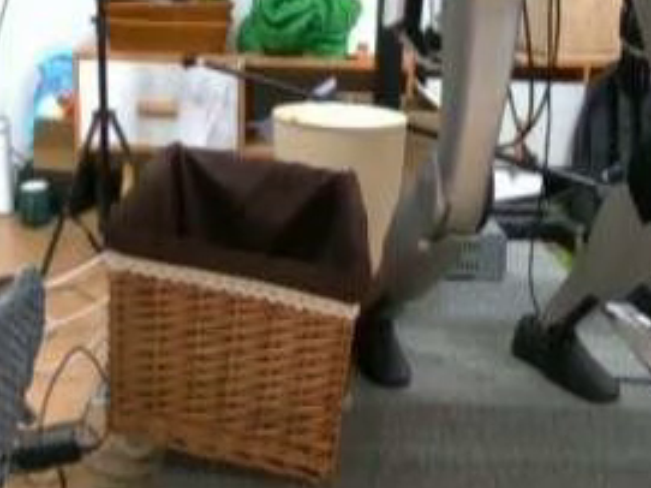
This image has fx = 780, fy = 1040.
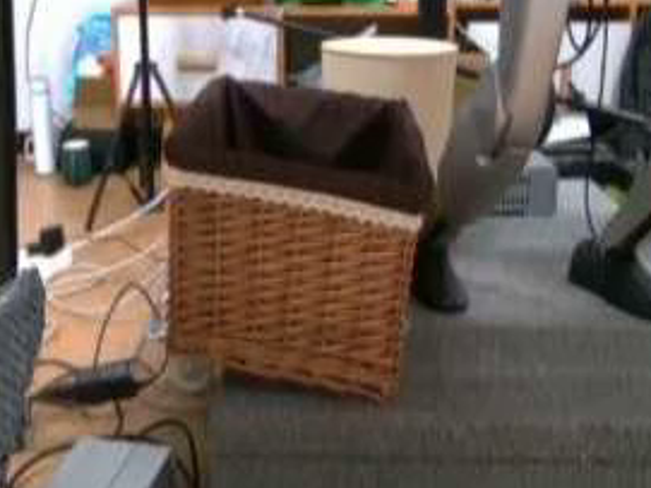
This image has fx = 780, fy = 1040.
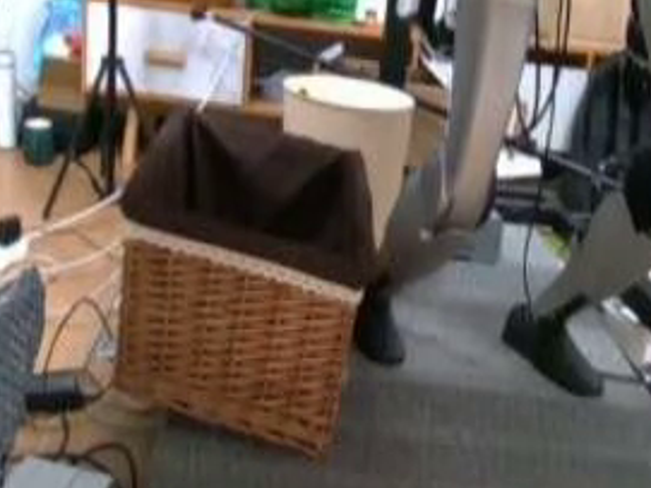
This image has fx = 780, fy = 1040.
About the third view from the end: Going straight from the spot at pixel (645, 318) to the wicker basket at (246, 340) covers 95 cm.
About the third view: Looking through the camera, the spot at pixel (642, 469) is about 108 cm away.
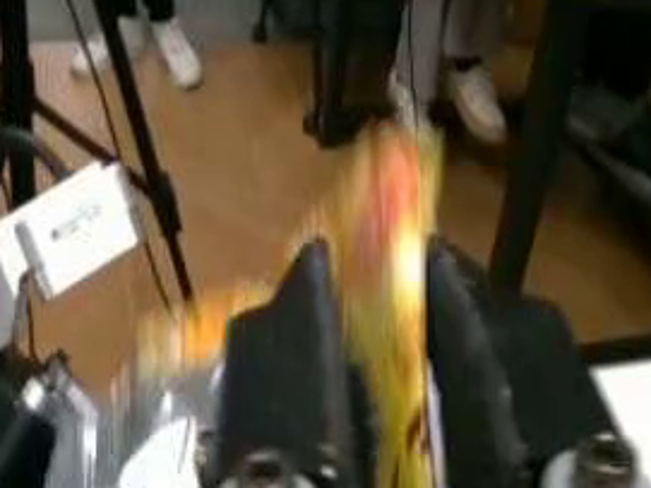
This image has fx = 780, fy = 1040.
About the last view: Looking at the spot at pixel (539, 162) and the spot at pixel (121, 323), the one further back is the spot at pixel (121, 323).
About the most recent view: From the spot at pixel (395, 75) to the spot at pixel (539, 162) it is 90 cm.
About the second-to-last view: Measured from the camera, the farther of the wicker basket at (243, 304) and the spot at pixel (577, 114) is the spot at pixel (577, 114).
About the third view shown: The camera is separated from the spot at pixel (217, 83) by 229 cm.
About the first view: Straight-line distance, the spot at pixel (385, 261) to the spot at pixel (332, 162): 22 cm.
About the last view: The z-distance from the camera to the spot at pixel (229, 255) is 184 cm.
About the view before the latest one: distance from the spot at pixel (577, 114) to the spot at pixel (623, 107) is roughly 15 cm
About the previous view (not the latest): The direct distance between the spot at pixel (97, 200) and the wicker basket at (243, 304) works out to 124 cm.
